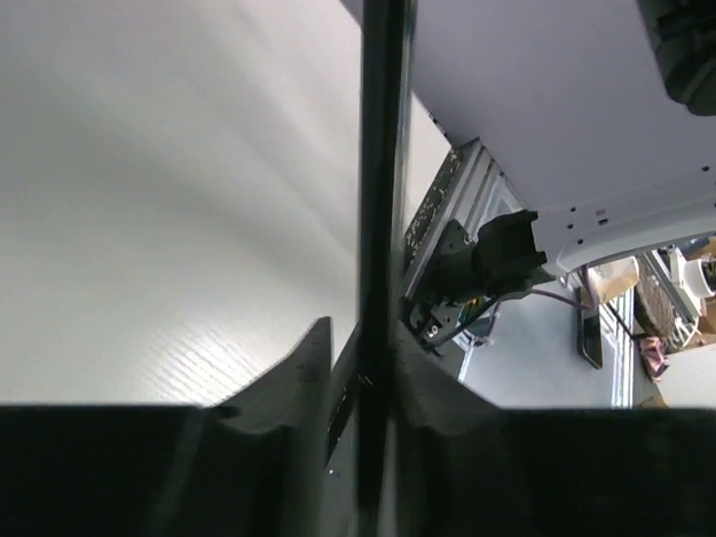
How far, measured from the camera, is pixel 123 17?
402mm

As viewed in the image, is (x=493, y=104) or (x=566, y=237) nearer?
(x=566, y=237)

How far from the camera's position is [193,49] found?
44.1 centimetres

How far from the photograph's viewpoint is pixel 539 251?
0.447m

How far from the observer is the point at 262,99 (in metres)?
0.481

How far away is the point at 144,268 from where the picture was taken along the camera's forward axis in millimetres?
349

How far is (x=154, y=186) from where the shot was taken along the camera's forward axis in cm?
37.4

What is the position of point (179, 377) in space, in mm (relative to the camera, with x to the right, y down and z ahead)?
(-136, 83, 341)

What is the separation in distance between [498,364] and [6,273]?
54.8 centimetres

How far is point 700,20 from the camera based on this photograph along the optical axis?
173 millimetres

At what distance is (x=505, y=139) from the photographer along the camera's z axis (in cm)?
74.5

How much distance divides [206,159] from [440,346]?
0.332 meters

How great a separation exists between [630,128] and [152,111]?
0.641 metres

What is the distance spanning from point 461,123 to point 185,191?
1.718ft

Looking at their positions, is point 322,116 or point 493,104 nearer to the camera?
point 322,116

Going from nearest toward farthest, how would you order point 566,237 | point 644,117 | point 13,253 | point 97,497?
point 97,497 → point 13,253 → point 566,237 → point 644,117

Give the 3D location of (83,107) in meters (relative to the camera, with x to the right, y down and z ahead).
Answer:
(-0.219, -0.129, 0.356)

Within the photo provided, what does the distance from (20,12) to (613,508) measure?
0.474 meters

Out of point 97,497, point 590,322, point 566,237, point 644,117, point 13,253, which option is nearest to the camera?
point 97,497

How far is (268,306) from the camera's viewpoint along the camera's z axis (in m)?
0.411

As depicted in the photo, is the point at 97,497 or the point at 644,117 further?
the point at 644,117

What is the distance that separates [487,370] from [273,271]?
1.083ft

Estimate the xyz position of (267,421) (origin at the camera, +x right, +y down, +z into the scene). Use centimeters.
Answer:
(-1.4, 2.3, 6.7)
